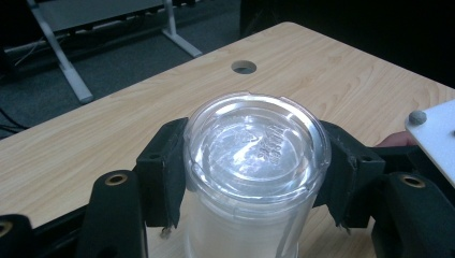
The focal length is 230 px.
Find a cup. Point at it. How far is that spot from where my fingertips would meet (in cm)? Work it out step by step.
Where the fingertips would meet: pixel (247, 144), depth ≈ 11.4 cm
Cup: pixel (257, 147), depth ≈ 8.9 cm
Forward = object depth − fingertip depth = 8.9 − 11.4 = -2.5 cm
Right of the fingertips ≈ 0.2 cm
Down from the fingertips ≈ 0.0 cm
Straight-line distance = √(forward² + right² + down²) = √((-2.5)² + 0.2² + 0.0²) = 2.5 cm
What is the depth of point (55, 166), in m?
0.293
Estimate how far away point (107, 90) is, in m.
1.328
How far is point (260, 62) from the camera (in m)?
0.472
